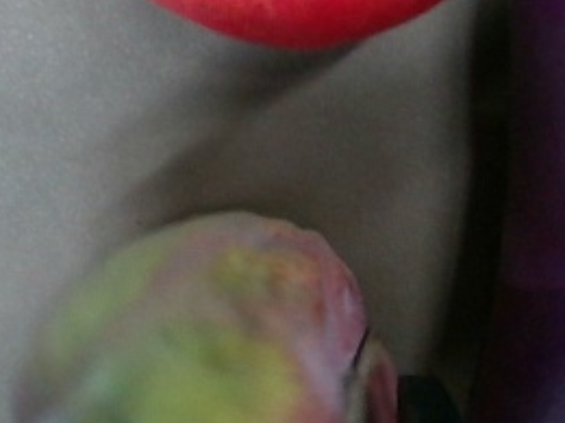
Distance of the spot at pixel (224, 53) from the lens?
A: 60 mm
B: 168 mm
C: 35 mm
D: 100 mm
B
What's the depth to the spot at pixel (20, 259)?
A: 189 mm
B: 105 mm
A
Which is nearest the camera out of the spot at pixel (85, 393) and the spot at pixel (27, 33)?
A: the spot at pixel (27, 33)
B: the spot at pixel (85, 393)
B
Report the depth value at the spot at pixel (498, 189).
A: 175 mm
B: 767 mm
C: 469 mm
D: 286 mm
A
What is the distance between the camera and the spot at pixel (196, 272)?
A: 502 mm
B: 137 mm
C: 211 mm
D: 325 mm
B
